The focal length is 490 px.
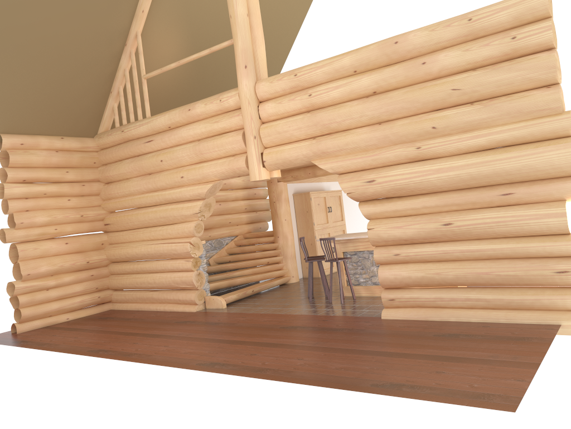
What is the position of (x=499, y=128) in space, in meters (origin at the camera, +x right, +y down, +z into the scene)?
(3.03, -1.22, 6.98)

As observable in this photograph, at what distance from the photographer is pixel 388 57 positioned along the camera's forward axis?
790cm

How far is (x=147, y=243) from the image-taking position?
459 inches

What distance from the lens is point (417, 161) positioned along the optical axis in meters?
7.81

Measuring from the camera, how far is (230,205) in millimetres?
13778

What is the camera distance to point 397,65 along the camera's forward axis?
309 inches

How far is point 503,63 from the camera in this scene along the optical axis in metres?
6.94

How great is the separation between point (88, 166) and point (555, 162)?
10.4 metres

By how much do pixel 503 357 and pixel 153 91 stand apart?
10.8 m

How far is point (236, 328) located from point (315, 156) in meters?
3.35

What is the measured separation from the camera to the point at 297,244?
1414 centimetres

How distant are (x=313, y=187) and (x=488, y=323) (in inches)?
339

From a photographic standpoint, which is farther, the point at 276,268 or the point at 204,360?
the point at 276,268

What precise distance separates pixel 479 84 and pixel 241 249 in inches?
320

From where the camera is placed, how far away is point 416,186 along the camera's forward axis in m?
7.68

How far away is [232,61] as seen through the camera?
47.9ft

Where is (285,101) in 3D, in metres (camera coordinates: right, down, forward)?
(0.01, -2.08, 9.10)

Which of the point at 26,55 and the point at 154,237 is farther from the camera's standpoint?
the point at 154,237

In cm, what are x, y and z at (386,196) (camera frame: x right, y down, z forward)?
(165, -29, 810)

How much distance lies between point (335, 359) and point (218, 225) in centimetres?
768

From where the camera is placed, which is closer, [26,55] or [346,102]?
[346,102]

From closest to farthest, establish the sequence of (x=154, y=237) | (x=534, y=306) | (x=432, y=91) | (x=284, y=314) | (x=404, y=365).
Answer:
1. (x=404, y=365)
2. (x=534, y=306)
3. (x=432, y=91)
4. (x=284, y=314)
5. (x=154, y=237)

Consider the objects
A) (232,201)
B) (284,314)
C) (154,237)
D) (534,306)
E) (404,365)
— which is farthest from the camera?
(232,201)
